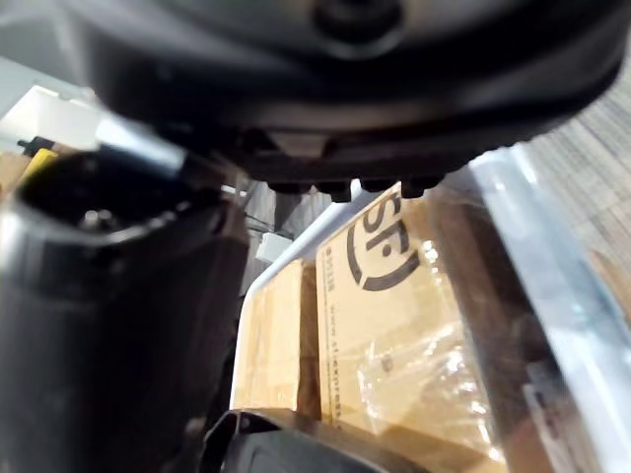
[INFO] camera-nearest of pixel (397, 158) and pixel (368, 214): Pixel (397, 158).
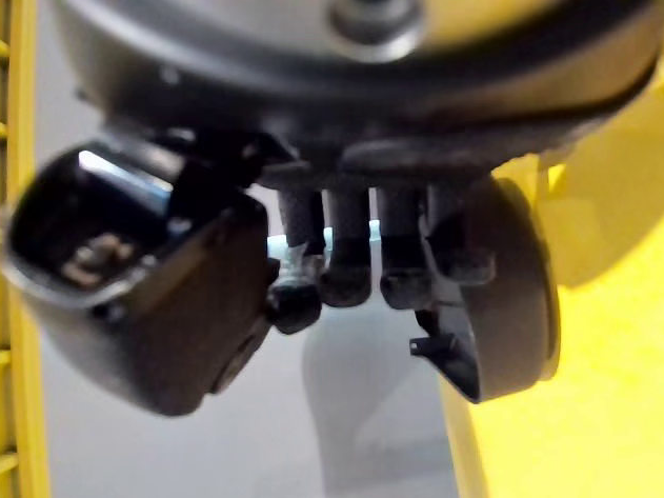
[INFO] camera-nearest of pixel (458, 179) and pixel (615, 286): Pixel (458, 179).
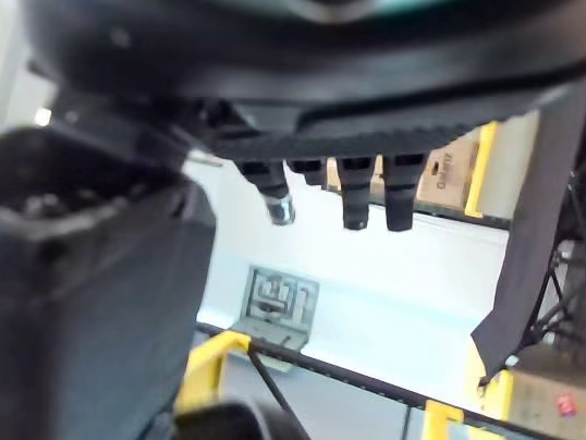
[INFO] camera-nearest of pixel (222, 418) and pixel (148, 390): Pixel (148, 390).
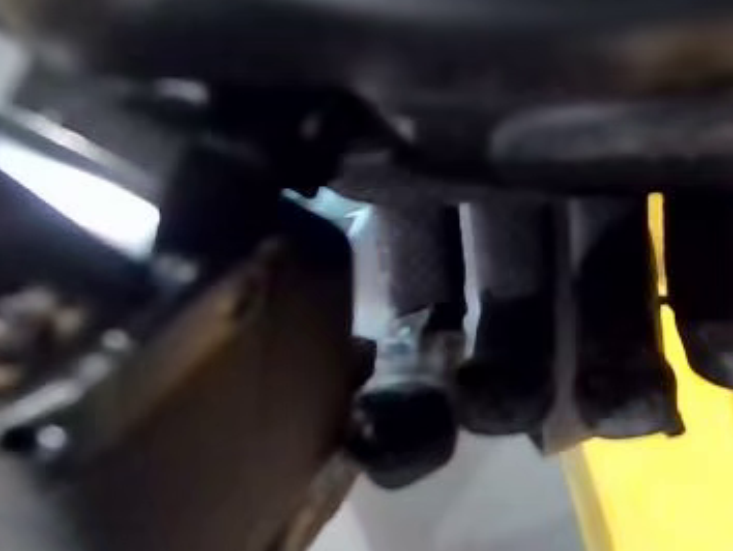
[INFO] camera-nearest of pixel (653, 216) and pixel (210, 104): Pixel (210, 104).
